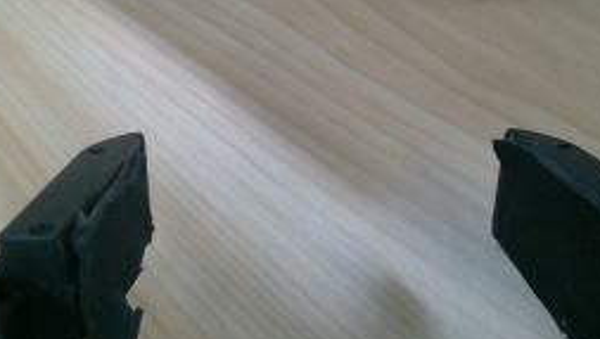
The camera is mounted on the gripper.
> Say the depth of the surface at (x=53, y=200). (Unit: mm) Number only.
71
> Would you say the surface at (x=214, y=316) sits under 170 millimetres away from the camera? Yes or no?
Yes.
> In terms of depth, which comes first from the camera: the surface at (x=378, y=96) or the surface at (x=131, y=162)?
surface at (x=131, y=162)
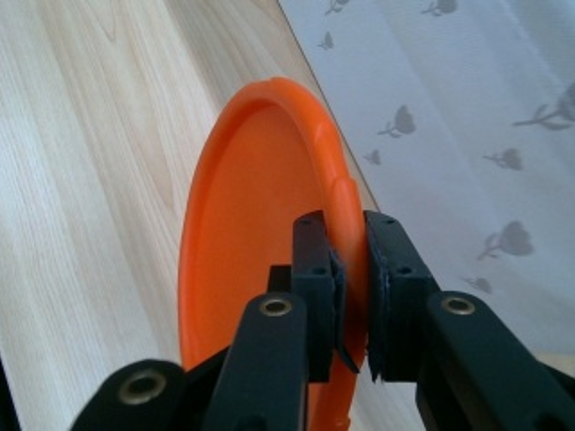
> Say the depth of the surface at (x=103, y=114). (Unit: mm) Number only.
292
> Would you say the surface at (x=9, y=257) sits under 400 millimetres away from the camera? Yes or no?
Yes.
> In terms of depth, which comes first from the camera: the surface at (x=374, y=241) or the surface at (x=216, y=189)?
surface at (x=374, y=241)
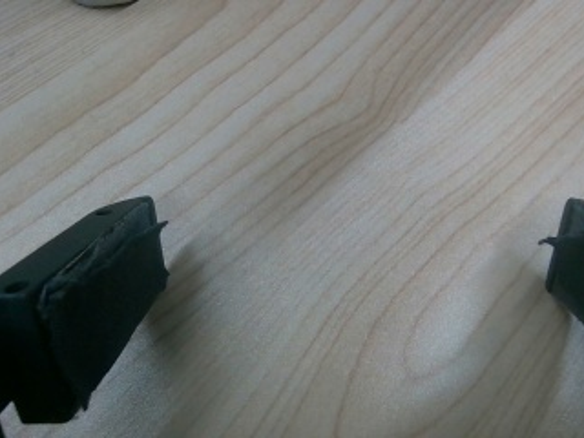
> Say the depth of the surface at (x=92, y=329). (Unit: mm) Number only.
66
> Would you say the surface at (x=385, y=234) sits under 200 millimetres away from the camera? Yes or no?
Yes.
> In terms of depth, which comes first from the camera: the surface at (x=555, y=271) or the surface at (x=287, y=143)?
surface at (x=555, y=271)
